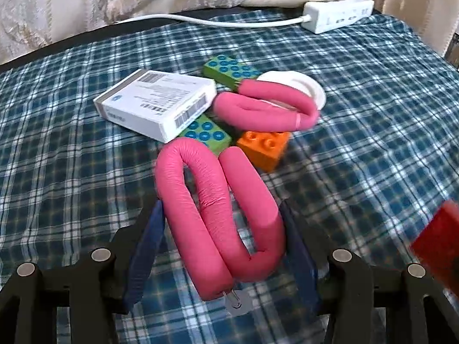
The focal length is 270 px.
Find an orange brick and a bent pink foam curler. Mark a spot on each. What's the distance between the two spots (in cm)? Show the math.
Orange brick: pixel (263, 148), depth ≈ 19.3 cm
Bent pink foam curler: pixel (215, 257), depth ≈ 9.5 cm
Offset across the image ≈ 5.0 cm
Depth offset = 19.3 − 9.5 = 9.8 cm
Total distance = √(offset across the image² + depth offset²) = √(5.0² + 9.8²) = 11.0 cm
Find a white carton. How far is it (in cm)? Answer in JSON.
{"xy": [153, 103], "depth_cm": 19.9}
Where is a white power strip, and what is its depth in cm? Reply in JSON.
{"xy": [326, 15], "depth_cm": 35.1}
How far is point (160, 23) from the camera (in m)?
0.380
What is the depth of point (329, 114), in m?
0.245
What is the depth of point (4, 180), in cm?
18.8
